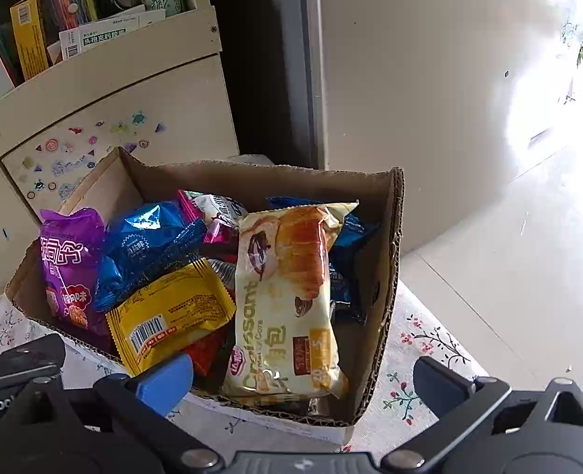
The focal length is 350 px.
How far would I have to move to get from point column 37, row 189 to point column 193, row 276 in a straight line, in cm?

24.9 cm

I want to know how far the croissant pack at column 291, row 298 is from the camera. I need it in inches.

7.1 in

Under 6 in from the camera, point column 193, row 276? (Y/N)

N

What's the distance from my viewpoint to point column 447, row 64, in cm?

37.7 cm

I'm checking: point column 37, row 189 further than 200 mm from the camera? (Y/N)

Y

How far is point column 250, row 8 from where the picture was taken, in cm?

38.1 cm

